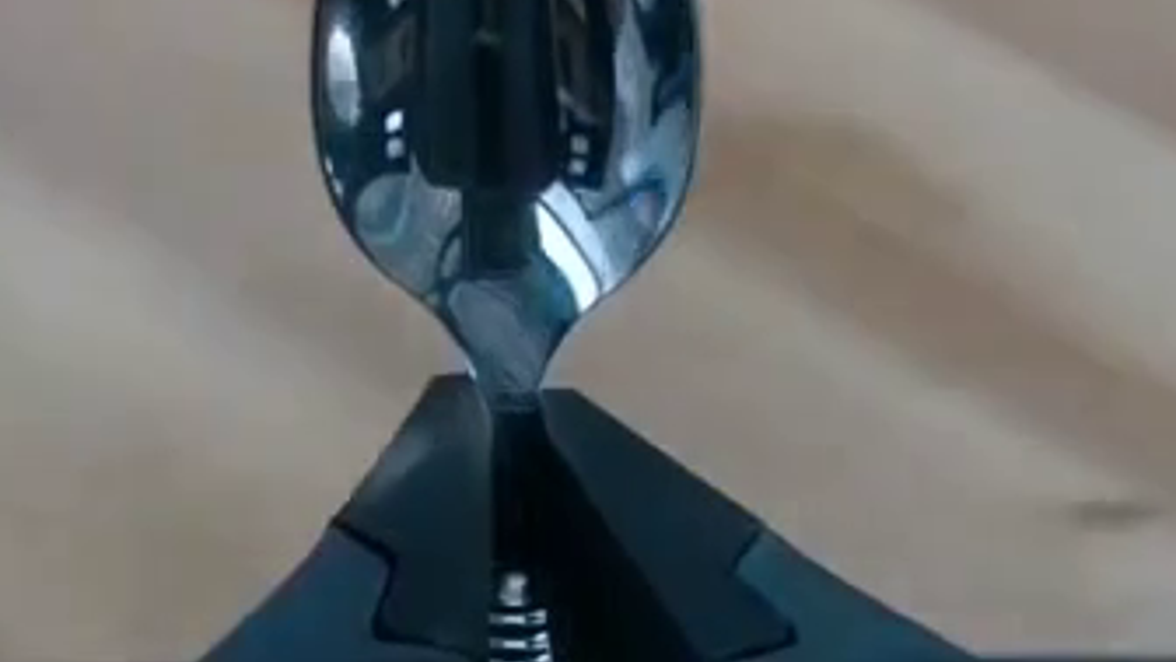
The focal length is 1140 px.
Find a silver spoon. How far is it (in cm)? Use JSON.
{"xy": [502, 12], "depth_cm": 9.7}
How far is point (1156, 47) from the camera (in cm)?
15.4
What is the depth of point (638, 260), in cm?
10.6
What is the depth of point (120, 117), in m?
0.162
